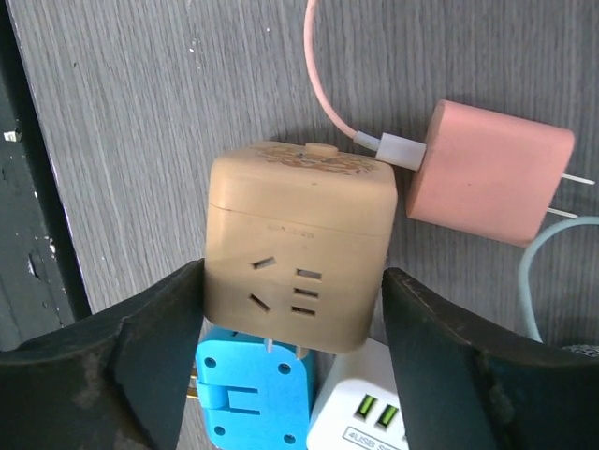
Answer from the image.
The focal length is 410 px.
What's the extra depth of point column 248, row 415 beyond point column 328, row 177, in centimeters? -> 8.0 centimetres.
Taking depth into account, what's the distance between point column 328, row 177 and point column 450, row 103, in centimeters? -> 5.1 centimetres.
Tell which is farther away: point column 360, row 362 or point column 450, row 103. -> Point column 360, row 362.
